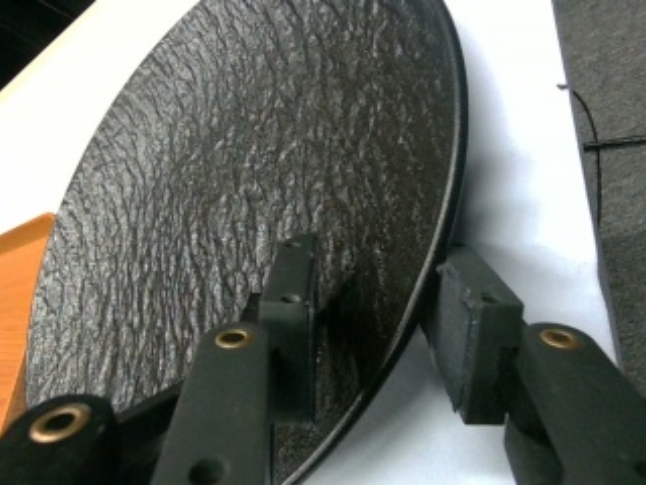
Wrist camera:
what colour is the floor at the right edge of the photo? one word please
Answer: grey
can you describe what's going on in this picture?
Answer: a black gripper has its two fingers on either side of the rim of a big dark round plate with a rough, wrinkled surface. there's a white surface beneath it, with an orange-brown tray-like thing peeking in at the left and carpet and a thin black cable on the right.
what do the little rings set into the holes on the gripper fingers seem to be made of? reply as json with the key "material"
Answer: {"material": "brass-coloured metal"}
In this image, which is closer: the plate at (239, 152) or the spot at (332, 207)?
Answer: The spot at (332, 207).
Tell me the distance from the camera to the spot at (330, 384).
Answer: 3.3 inches.
